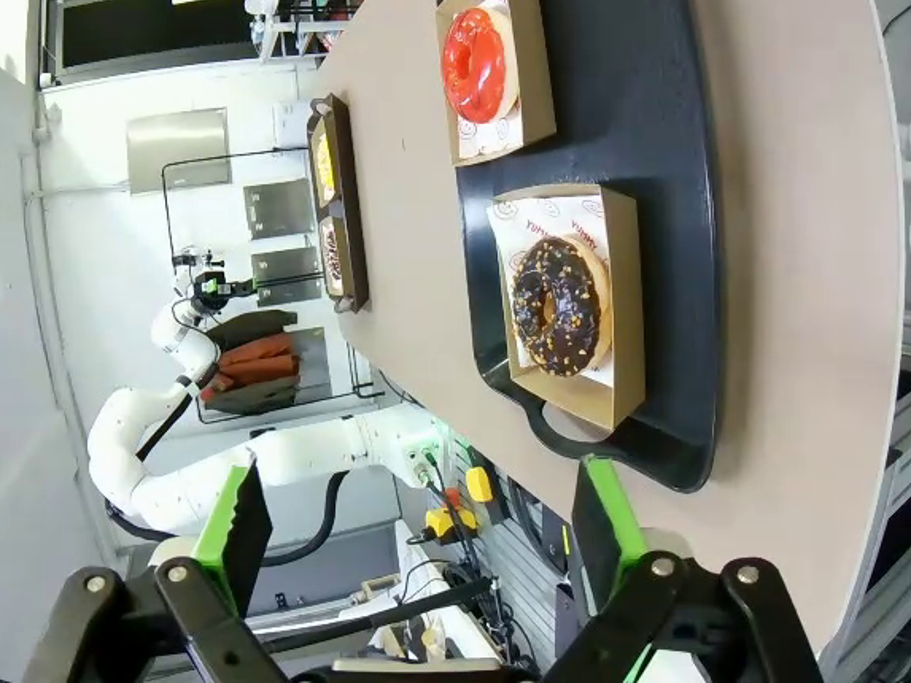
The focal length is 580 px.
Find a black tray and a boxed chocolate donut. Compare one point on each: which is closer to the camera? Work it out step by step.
Black tray: at (622, 51), depth ≈ 30.3 cm
Boxed chocolate donut: at (566, 237), depth ≈ 34.8 cm
Compare the depths: 30.3 < 34.8
Closer: black tray
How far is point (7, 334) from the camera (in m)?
3.049
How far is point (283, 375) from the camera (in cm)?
418.3
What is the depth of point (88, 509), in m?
3.902
